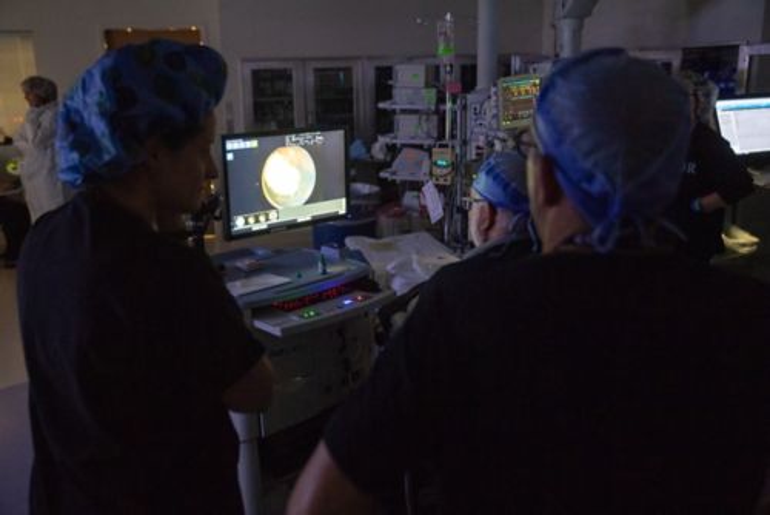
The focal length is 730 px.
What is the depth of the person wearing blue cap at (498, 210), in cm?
188.8
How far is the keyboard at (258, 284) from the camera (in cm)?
226.8
